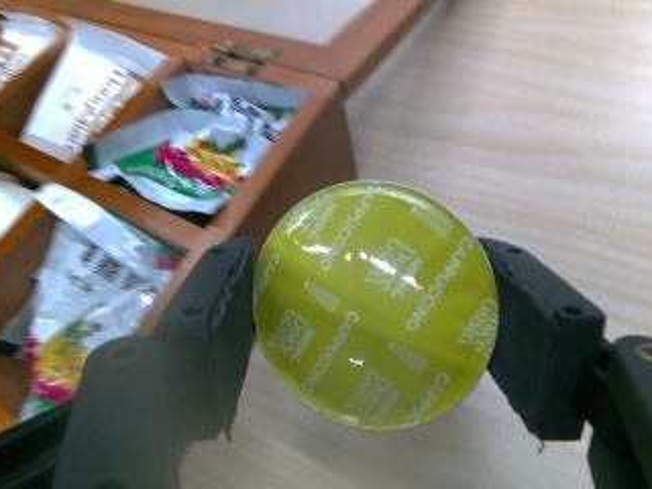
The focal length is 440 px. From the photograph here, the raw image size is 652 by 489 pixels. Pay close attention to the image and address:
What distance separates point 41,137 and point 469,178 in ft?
0.56

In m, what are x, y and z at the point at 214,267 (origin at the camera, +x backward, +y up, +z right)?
(-0.084, -0.004, -0.021)

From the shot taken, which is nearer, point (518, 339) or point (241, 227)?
point (518, 339)

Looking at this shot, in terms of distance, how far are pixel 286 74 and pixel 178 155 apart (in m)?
0.04

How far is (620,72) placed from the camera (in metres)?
0.19

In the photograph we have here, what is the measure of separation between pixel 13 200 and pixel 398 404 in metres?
0.15

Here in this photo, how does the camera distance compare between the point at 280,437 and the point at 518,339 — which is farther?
the point at 280,437

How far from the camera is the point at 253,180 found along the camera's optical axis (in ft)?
0.42

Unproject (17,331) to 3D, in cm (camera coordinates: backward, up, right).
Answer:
(-14.2, -2.8, -10.0)

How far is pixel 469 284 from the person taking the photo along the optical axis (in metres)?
0.09

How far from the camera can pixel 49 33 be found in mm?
198

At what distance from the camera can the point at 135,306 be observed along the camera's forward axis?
0.13 metres

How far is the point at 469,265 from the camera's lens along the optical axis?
0.280 ft

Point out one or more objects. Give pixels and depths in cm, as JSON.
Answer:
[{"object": "coffee capsule", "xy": [375, 302], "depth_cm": 8.4}]

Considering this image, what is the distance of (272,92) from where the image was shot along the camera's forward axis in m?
0.15

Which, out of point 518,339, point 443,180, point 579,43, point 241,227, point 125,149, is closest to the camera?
point 518,339

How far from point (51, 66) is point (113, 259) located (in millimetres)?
107

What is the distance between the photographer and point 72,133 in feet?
0.57
